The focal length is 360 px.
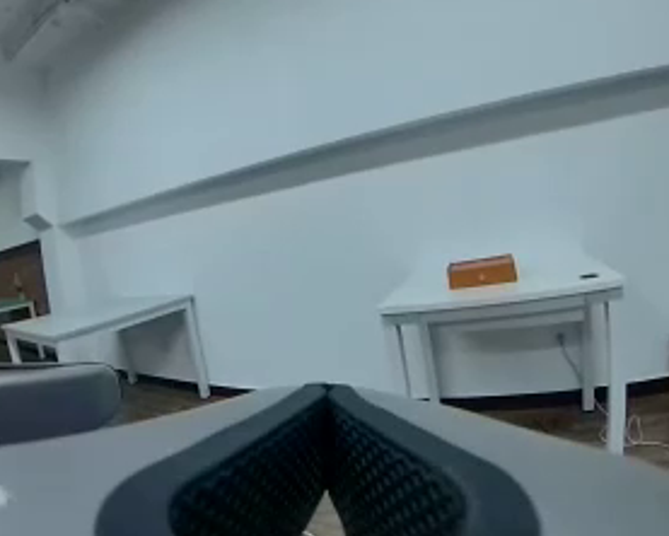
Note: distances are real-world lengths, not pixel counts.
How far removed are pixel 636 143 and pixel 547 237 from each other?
2.044 ft

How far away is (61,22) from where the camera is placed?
2388mm

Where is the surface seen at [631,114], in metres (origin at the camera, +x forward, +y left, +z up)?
(1.312, -1.394, 0.664)

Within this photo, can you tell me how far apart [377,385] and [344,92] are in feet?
5.371

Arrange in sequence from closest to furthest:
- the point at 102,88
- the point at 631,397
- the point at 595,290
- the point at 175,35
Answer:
the point at 595,290
the point at 631,397
the point at 175,35
the point at 102,88

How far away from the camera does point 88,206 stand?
288.3 centimetres

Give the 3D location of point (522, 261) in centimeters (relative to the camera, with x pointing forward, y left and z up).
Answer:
(159.0, -87.4, 0.9)

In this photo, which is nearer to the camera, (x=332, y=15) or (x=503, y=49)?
(x=503, y=49)

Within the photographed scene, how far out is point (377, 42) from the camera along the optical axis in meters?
1.598

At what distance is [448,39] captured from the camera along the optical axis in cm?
145.8

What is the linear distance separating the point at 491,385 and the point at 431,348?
0.373 m

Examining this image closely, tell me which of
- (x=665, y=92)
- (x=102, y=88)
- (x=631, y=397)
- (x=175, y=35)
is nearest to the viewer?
(x=665, y=92)

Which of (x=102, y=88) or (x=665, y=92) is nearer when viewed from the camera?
(x=665, y=92)

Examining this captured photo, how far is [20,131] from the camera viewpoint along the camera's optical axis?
2.863 metres

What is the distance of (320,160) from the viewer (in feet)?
6.641

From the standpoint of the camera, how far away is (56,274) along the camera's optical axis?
10.919 feet

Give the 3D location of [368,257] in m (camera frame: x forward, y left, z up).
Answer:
(1.993, -0.184, 0.057)

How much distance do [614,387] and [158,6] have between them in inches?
138.78

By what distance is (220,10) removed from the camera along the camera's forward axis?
1955 millimetres

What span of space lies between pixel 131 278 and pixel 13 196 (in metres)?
2.484

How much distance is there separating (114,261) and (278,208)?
1878 millimetres

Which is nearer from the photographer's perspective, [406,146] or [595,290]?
[595,290]

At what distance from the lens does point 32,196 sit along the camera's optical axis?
3062 mm
